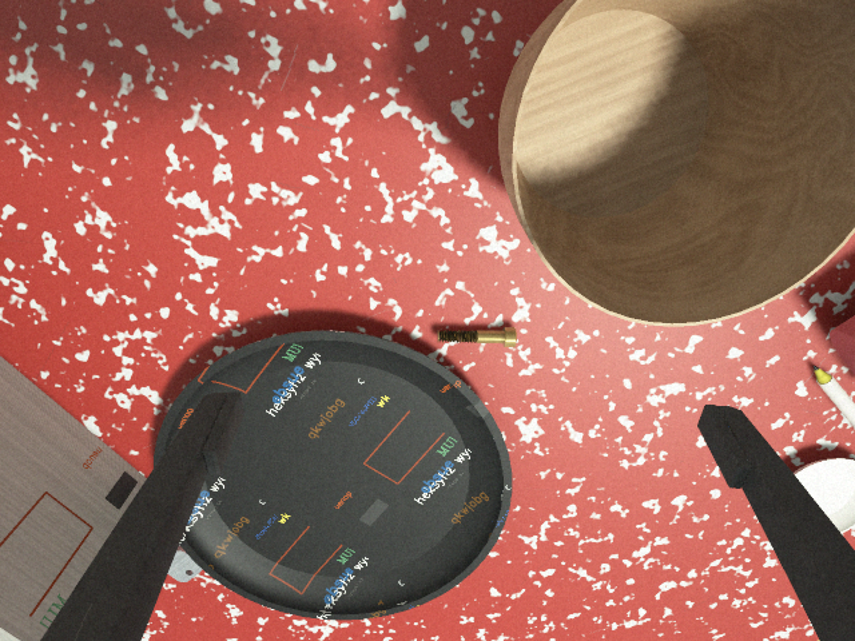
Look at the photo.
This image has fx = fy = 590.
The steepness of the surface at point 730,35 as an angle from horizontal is 77°.
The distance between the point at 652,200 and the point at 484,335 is 3.6 in.
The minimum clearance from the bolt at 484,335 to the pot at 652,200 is 2.0 in.
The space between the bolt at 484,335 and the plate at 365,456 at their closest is 0.3 in.
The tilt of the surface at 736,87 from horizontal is 76°.
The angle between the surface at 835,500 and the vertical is 90°.
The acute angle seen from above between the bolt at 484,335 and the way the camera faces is 87°.
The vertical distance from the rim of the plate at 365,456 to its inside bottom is 0.4 in.
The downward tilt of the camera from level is 67°.
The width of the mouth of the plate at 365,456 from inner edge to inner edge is 6.5 in.
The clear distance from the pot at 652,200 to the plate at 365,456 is 3.0 in.
